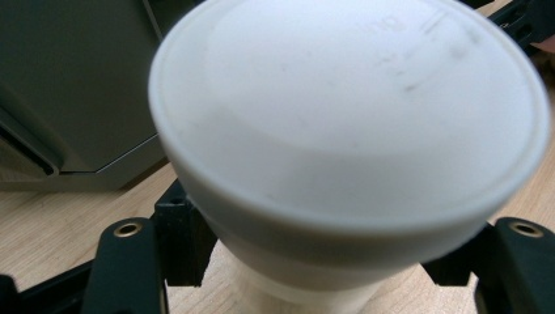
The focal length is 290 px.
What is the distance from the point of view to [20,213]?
16.0 centimetres

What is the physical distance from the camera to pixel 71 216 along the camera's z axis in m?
0.159

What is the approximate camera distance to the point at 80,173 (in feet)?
0.545

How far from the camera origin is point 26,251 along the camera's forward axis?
14.8 centimetres

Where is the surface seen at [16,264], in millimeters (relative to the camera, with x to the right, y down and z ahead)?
(-133, 55, 144)

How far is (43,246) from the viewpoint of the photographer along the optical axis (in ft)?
0.489

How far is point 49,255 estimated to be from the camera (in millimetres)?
146

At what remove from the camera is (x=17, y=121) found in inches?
5.48

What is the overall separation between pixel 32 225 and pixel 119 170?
0.052 m

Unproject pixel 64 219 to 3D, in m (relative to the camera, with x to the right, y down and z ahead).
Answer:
(-0.119, 0.035, 0.158)

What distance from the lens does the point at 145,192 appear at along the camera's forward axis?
16.8 cm

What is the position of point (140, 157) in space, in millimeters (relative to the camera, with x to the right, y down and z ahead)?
(-87, 0, 181)

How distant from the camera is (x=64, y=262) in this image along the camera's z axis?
0.144m

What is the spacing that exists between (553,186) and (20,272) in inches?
12.42
